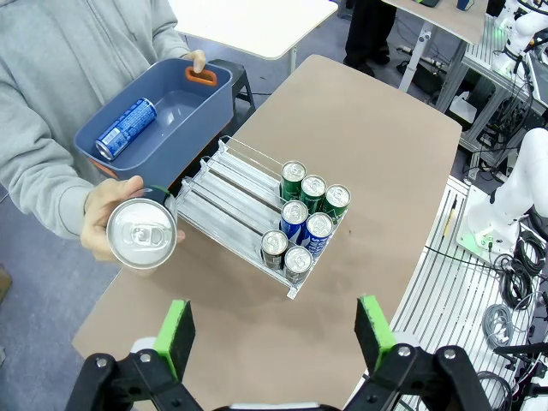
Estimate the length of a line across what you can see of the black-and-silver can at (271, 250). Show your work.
True size ~ 4.7 cm
Edge pixels: (261, 250), (286, 250)
Apparent size = 286 - 261 = 25 px
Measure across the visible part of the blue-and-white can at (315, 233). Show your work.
True size ~ 4.7 cm
Edge pixels: (305, 228), (328, 239)
Apparent size = sqrt((328 - 305)**2 + (239 - 228)**2) = 25 px
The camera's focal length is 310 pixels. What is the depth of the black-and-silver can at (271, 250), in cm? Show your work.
Depth = focal length * true size / apparent size = 310 * 4.7 / 25 = 58.3 cm
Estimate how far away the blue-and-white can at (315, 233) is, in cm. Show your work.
Depth = focal length * true size / apparent size = 310 * 4.7 / 25 = 58.3 cm
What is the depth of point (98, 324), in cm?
61.3
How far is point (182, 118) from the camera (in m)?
0.656
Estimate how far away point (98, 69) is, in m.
0.515
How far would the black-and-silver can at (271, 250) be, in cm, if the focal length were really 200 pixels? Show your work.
Depth = focal length * true size / apparent size = 200 * 4.7 / 25 = 37.6 cm
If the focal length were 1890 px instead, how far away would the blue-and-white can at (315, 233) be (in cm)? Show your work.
Depth = focal length * true size / apparent size = 1890 * 4.7 / 25 = 355.3 cm
